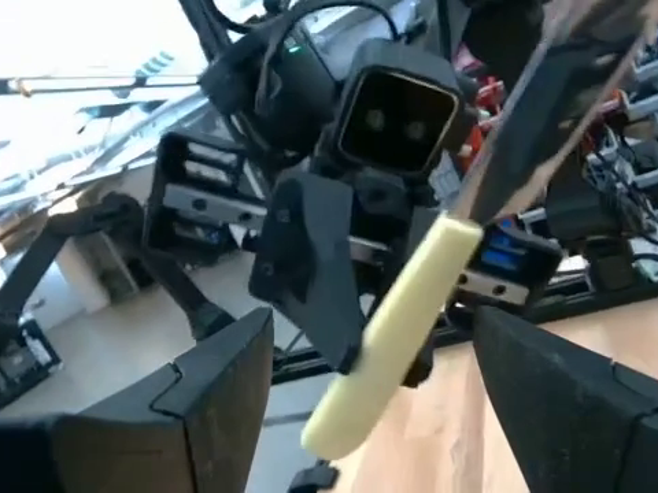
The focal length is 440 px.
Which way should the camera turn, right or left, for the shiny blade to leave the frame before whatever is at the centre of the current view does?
left
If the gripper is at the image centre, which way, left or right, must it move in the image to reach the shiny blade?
right
